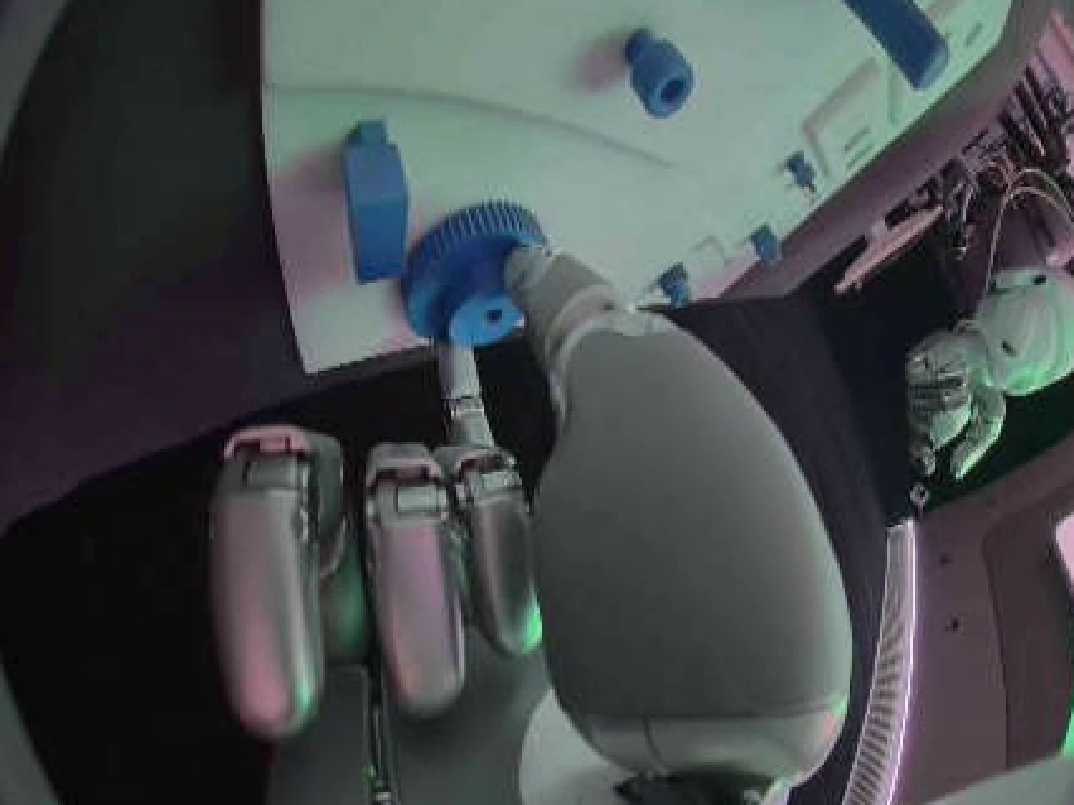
Along the viewing direction, how far away is the blue rectangular block at (376,198), in mm? Answer in a sentence. Answer: Its depth is about 57 millimetres.
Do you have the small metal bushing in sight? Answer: Nope
Where in the image can you see a blue gear? Answer: (470,268)
